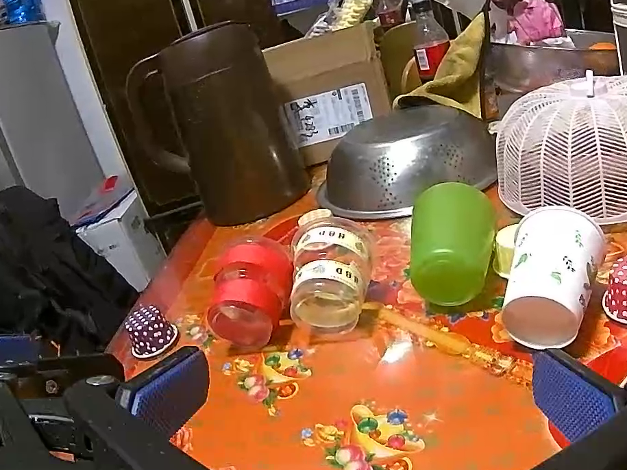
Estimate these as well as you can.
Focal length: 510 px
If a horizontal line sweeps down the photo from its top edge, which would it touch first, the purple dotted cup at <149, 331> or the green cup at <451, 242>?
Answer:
The green cup
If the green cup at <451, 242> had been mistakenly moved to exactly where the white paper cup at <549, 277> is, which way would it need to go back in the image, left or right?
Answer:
Left
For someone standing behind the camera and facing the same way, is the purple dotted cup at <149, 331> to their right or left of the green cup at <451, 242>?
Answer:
Left
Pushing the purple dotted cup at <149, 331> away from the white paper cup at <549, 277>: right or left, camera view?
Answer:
Left
